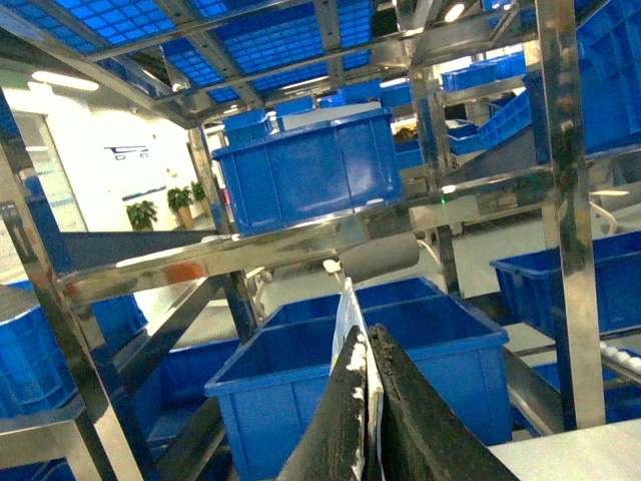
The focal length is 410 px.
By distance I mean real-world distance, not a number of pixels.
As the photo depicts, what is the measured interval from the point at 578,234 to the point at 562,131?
0.397 feet

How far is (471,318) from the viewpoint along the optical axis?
0.71 meters

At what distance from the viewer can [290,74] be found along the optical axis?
984mm

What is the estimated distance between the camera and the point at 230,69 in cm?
88.0

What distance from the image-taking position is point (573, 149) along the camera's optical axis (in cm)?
43.8

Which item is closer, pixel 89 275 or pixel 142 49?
pixel 89 275

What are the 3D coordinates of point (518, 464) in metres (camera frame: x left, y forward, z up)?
(-0.233, 0.502, -0.272)

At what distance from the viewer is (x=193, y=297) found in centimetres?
101.9

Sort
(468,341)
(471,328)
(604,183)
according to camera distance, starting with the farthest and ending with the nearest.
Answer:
(471,328), (468,341), (604,183)

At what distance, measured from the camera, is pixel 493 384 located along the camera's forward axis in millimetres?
599

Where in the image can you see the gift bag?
(348, 312)

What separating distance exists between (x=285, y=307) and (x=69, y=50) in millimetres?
839

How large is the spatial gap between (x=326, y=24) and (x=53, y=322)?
681 mm

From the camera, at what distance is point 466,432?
0.220ft

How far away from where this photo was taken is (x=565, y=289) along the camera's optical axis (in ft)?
1.59

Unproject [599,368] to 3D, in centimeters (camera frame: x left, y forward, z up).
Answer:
(-34.1, 51.3, -15.4)

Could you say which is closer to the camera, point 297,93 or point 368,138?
point 368,138

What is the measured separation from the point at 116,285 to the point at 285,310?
30.19 inches
